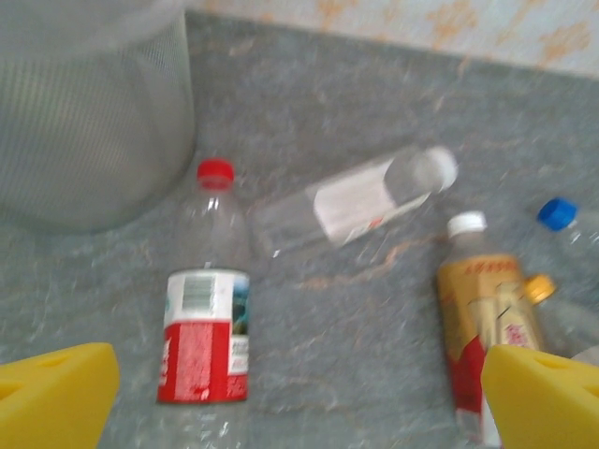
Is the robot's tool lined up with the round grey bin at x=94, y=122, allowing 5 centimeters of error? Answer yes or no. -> no
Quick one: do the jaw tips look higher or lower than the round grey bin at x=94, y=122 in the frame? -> The jaw tips are lower in the frame.
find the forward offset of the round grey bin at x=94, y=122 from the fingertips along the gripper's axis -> I'd say 13.9 centimeters.
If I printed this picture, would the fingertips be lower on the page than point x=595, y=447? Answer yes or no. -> No.
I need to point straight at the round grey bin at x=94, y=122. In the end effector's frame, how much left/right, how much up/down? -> The gripper should go 11.6 centimeters to the left and 3.5 centimeters up.
